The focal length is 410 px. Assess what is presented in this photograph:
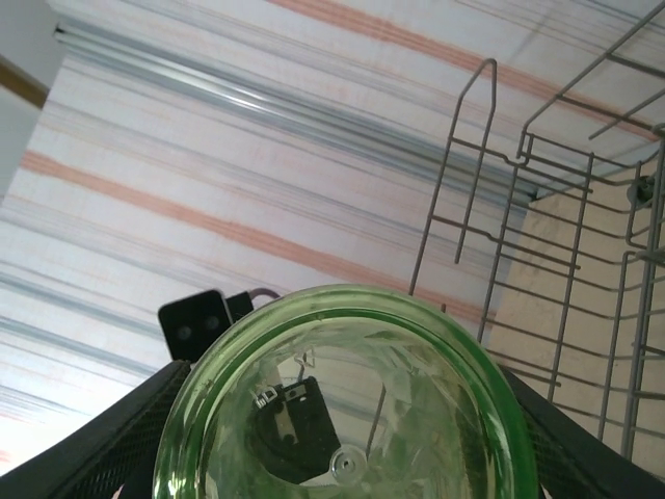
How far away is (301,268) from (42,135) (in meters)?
0.55

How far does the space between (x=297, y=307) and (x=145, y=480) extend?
4.5 centimetres

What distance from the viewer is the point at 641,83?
1.379 feet

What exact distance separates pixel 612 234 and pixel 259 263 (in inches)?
21.93

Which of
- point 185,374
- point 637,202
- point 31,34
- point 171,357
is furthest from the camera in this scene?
point 31,34

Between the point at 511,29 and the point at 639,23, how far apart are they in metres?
0.11

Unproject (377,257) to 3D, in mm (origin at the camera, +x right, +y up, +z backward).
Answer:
(91, -20, -787)

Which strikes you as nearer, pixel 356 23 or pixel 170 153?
pixel 356 23

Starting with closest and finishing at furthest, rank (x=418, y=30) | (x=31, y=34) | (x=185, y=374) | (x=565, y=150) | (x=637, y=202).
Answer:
(x=185, y=374)
(x=637, y=202)
(x=418, y=30)
(x=565, y=150)
(x=31, y=34)

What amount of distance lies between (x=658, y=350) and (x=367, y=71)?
0.48 meters

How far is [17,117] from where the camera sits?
182.1 cm

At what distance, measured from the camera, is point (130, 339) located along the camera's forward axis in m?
0.75

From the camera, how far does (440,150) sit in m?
0.76

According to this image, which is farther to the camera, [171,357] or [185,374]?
[171,357]

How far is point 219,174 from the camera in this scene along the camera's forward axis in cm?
78.1

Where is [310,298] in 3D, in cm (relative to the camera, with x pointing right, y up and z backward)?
(-0.5, -1.2, -9.4)

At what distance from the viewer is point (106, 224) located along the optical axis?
76.3cm

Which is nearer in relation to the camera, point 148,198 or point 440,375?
point 440,375

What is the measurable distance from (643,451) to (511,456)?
1.320 ft

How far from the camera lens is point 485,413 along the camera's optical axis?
0.08m

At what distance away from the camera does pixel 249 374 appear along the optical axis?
3.75 inches

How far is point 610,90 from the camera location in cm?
45.0

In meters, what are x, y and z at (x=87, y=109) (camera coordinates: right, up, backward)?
(-0.462, 0.262, -0.774)
